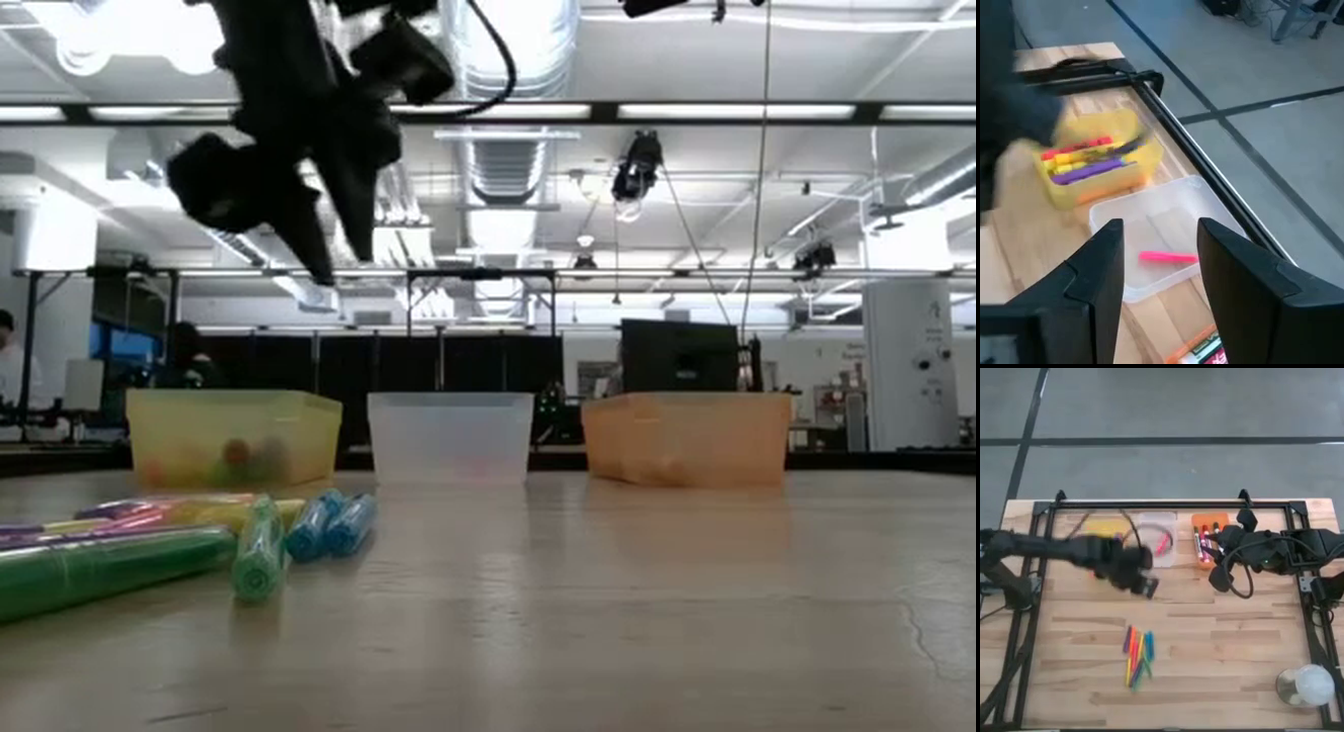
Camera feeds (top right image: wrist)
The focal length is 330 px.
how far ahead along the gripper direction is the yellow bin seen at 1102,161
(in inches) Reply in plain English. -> For the fingertips to be even with the yellow bin seen at 1102,161, the arm must advance 16.5 in.
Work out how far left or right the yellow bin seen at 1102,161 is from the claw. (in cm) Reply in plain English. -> The left/right displacement of the yellow bin seen at 1102,161 relative to the tool tip is 6.6 cm left.
